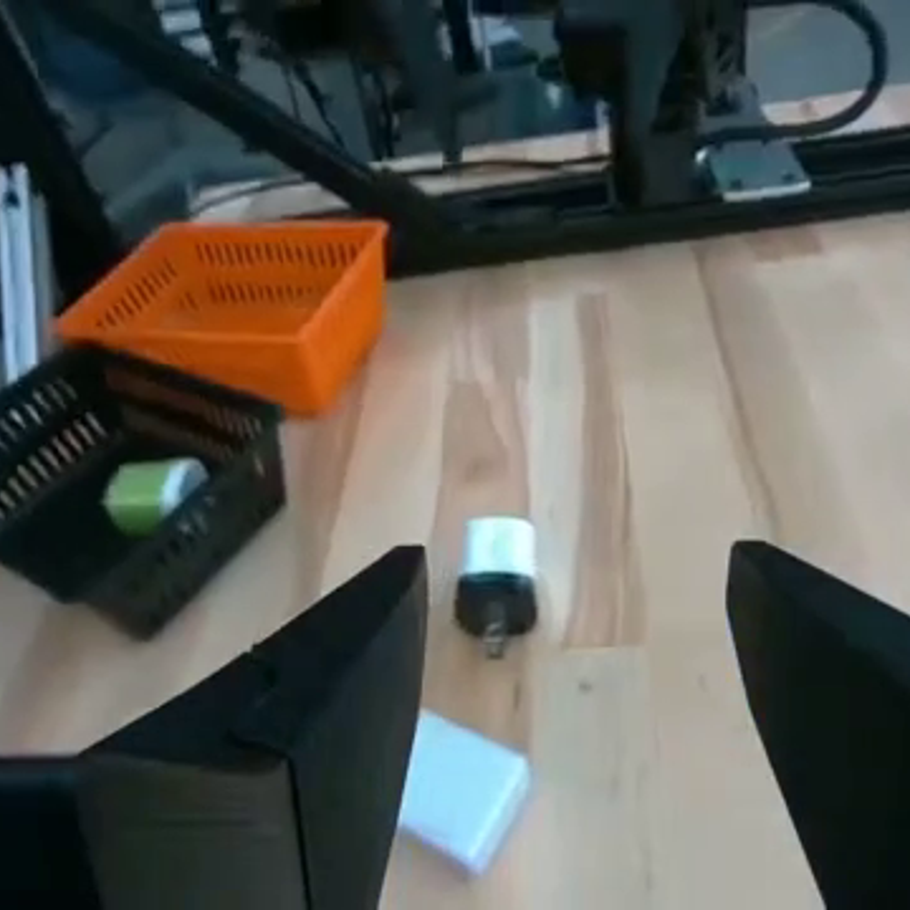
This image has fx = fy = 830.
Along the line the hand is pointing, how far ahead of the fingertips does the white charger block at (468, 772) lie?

About 4.3 inches.

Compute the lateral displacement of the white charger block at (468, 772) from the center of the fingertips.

Left 1.0 inches.

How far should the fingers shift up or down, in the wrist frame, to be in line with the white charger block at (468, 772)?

Down 5.0 inches.

